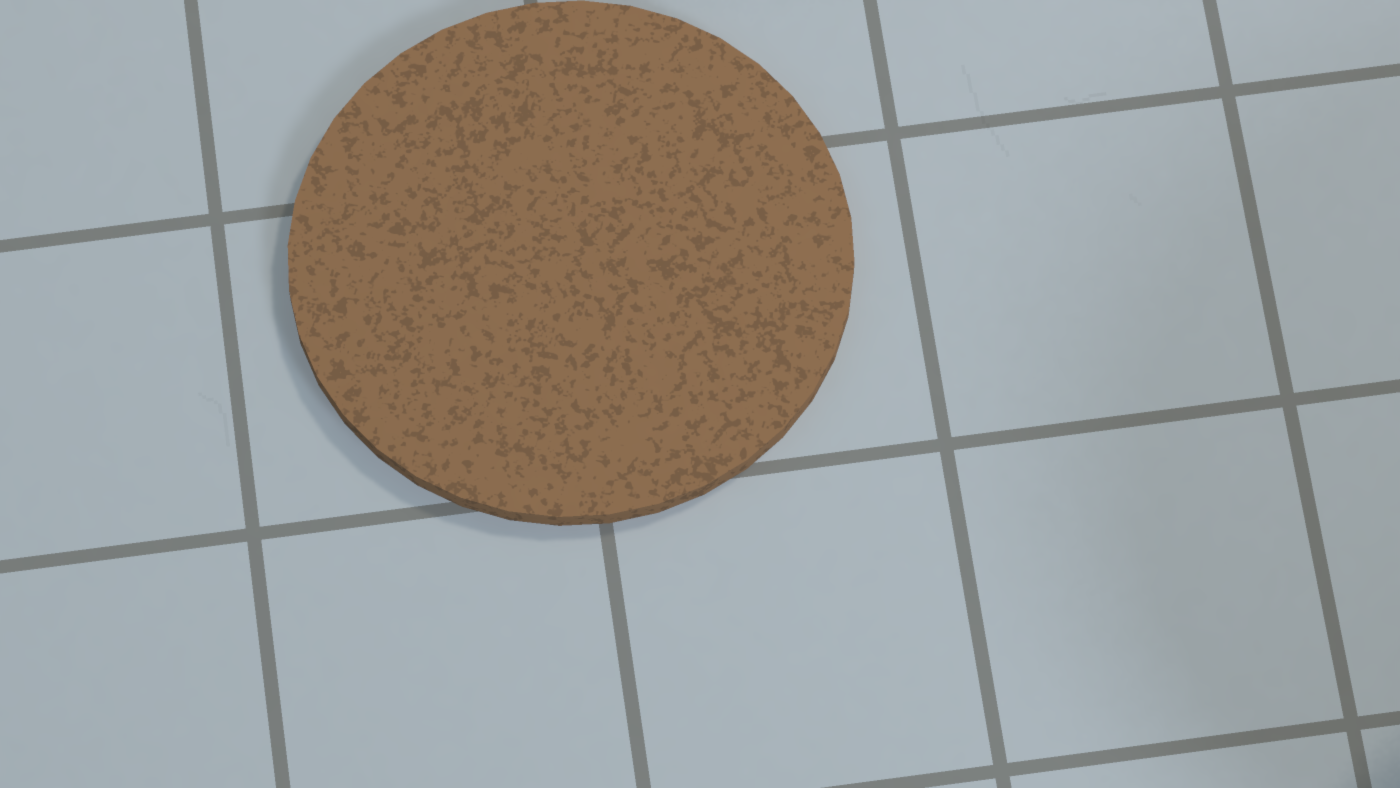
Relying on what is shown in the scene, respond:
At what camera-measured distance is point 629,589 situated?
92.6 cm

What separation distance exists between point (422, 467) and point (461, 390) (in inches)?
0.60

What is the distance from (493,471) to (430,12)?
8.8 centimetres

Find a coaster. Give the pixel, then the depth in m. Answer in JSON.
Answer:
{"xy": [571, 263], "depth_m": 0.945}

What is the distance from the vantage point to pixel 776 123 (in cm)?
95.5

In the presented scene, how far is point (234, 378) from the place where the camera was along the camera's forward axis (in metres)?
0.941

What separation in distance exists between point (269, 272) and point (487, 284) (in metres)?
0.038

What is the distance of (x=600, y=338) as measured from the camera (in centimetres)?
94.0

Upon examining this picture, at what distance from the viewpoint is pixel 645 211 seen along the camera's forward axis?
0.949 m

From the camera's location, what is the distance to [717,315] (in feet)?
3.089

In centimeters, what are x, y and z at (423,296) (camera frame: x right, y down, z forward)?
(-4.7, -1.6, 94.3)

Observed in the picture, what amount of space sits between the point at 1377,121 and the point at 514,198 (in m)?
0.149

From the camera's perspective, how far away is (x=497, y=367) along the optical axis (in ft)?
3.076

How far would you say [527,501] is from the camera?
928 mm

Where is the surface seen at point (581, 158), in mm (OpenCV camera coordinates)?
(-20, -40, 953)
